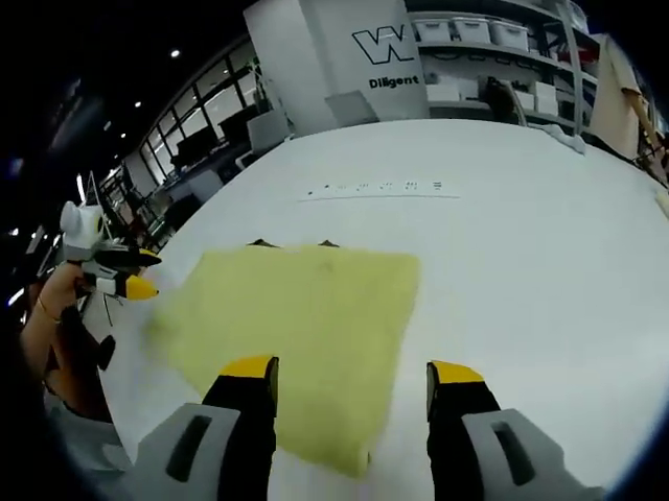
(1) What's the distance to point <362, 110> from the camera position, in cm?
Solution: 159.4 centimeters.
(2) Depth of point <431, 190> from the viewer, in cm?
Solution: 31.4 centimeters.
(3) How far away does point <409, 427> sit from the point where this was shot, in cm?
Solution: 11.8 centimeters.
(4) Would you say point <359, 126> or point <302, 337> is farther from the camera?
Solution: Point <359, 126>.
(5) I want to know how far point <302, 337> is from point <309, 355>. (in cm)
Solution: 2.0 centimeters.
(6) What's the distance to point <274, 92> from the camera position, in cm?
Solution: 177.2 centimeters.
